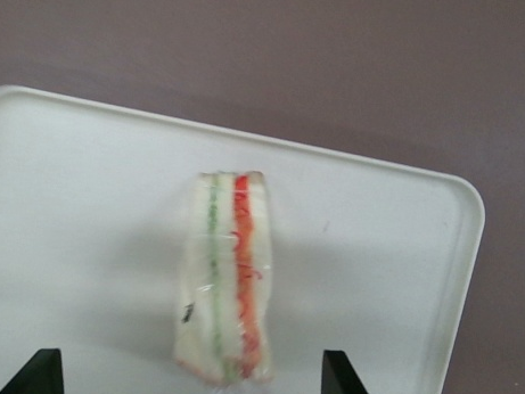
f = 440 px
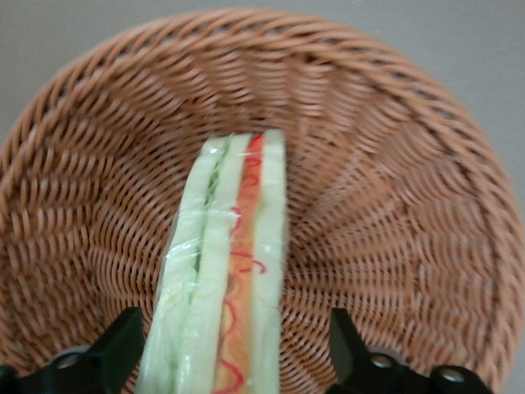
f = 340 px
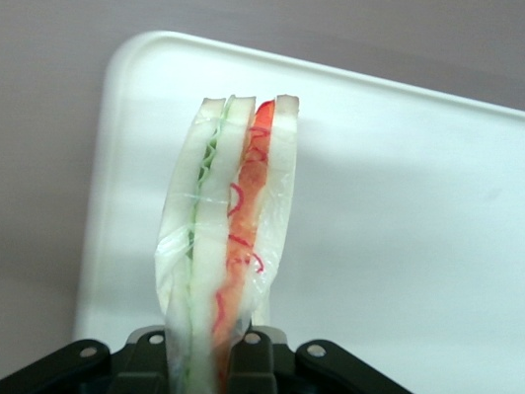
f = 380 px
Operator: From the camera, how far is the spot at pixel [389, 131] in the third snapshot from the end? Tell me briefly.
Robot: 33.8 cm or so.
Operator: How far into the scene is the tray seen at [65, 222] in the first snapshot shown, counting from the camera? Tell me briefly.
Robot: 29.7 cm or so.
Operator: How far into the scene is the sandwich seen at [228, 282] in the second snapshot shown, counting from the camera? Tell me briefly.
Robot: Looks like 13.3 cm.
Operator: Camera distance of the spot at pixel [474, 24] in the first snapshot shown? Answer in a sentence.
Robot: It's roughly 34.5 cm from the lens.
